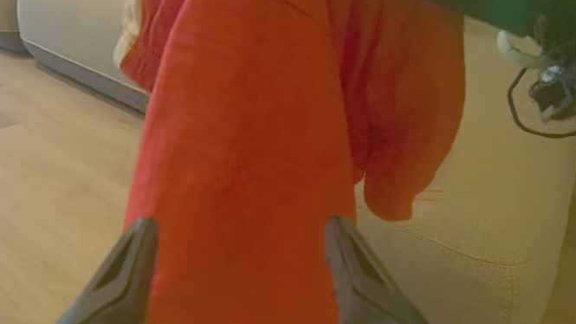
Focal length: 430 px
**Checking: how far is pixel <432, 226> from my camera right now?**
470mm

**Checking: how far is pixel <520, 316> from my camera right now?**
460mm

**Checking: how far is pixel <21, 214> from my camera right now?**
888mm

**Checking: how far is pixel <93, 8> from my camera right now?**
1289mm

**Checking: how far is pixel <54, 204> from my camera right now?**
936mm

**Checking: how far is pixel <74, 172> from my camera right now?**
1053mm

